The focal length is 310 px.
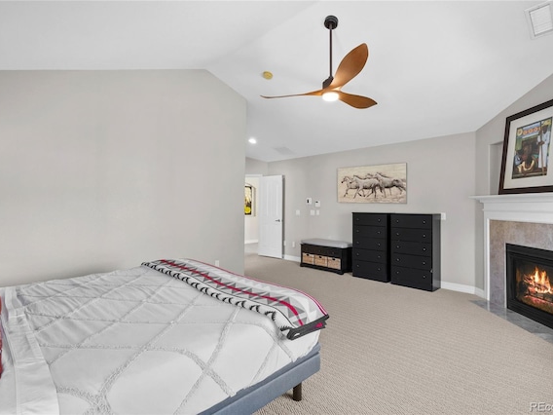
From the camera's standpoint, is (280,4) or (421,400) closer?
(421,400)

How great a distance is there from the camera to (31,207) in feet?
9.66

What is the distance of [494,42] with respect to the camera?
111 inches

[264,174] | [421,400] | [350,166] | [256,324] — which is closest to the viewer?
[256,324]

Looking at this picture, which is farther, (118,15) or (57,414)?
(118,15)

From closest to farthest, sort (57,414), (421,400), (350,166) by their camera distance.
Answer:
1. (57,414)
2. (421,400)
3. (350,166)

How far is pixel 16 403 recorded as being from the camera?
0.92 meters

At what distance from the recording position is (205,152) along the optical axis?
13.7 ft

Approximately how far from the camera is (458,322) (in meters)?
3.29

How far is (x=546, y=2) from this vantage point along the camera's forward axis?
2.38 metres

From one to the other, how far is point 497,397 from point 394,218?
10.1 ft

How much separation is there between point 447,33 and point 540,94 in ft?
4.38

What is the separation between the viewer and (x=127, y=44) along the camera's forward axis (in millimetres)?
2951

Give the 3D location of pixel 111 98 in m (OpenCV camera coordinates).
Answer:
(-1.81, -1.19, 3.40)

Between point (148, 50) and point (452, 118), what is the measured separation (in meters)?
3.91

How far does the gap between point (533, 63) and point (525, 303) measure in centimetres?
255

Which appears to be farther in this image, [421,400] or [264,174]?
[264,174]

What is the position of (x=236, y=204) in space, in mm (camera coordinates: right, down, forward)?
(-596, -51, 4549)

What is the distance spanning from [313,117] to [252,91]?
1.06m

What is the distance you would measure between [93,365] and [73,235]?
248 centimetres

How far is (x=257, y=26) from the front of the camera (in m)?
3.08

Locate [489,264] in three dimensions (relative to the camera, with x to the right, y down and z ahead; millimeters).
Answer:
(2777, 743, 3972)

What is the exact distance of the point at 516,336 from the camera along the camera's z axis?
292cm
